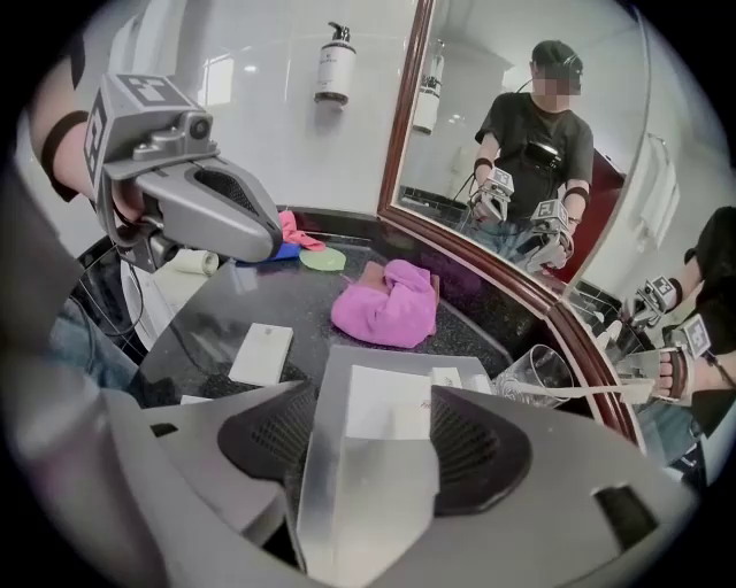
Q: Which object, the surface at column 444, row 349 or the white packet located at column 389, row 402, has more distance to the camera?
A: The surface at column 444, row 349.
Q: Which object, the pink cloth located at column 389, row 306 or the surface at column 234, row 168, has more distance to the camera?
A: The pink cloth located at column 389, row 306.
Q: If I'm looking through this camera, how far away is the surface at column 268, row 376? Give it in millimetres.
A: I'd say 177 millimetres.
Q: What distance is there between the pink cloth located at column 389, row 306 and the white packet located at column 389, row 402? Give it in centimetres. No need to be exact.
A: Approximately 13 centimetres.
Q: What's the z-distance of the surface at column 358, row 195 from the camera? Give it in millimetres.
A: I'd say 365 millimetres.
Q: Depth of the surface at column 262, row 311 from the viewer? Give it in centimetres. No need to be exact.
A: 26 centimetres or so.
